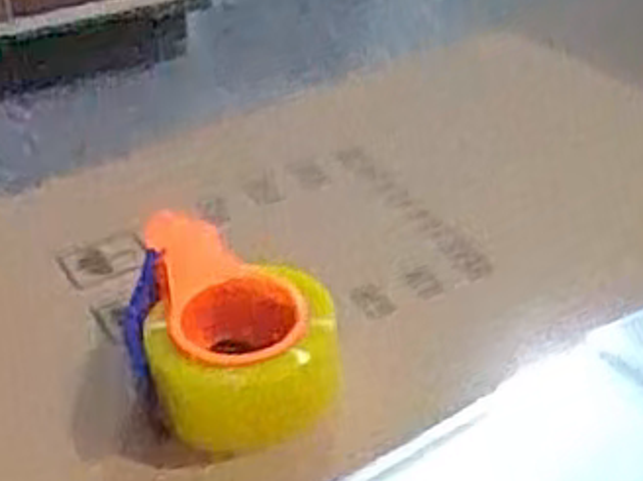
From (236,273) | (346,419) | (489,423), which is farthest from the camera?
(346,419)

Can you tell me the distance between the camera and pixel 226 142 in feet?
3.450

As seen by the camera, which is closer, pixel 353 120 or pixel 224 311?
pixel 224 311

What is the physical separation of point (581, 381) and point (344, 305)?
0.190 meters

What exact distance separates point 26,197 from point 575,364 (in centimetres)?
44.5

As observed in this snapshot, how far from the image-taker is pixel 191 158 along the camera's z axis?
104.7cm

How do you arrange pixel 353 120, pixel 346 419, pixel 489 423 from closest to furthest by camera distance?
pixel 489 423
pixel 346 419
pixel 353 120

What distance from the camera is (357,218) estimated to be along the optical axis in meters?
0.905

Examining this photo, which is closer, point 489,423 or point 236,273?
point 489,423

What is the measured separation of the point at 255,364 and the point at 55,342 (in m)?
0.220

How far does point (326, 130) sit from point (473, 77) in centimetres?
12.3

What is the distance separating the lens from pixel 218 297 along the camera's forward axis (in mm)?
777

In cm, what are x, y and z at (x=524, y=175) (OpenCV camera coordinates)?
(14.7, -4.7, 93.7)

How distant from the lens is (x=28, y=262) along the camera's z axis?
3.014ft

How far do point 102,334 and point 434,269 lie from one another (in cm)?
22.9

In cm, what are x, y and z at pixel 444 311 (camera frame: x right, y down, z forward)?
(8.2, 4.7, 86.0)

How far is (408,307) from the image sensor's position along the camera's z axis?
855 mm

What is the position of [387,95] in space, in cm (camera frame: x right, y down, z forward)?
(5.2, -11.4, 102.1)

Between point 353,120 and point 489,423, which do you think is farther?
point 353,120

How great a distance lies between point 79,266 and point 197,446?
22.1cm

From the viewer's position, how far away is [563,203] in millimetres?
911

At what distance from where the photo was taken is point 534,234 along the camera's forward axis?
2.933 feet

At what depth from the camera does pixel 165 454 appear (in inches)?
28.96
